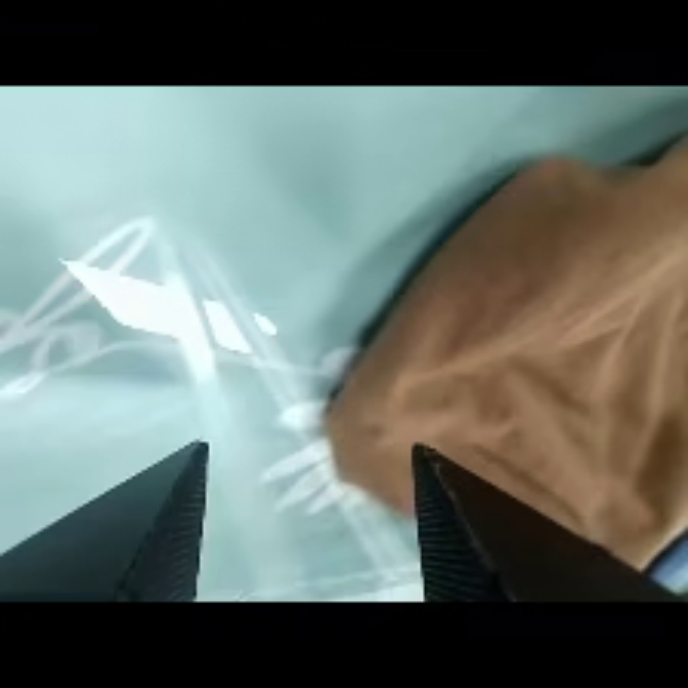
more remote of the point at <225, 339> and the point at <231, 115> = the point at <225, 339>
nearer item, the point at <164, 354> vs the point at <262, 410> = the point at <164, 354>
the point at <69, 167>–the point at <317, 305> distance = 3.1in
